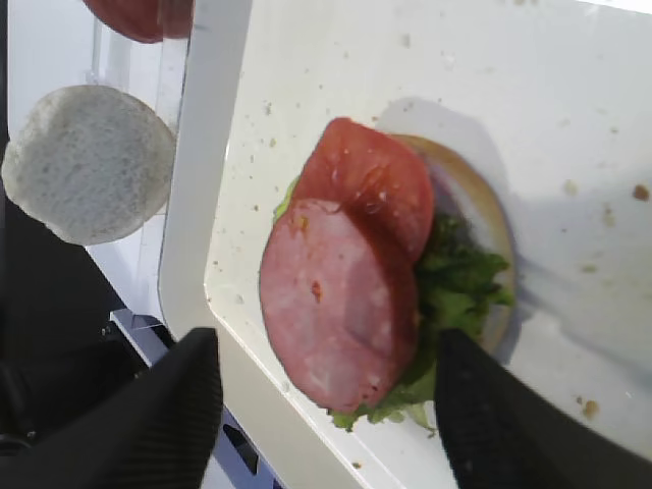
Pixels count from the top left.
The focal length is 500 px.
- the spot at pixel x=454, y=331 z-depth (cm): 11.5
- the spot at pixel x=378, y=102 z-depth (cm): 18.5
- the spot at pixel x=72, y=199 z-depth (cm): 26.5
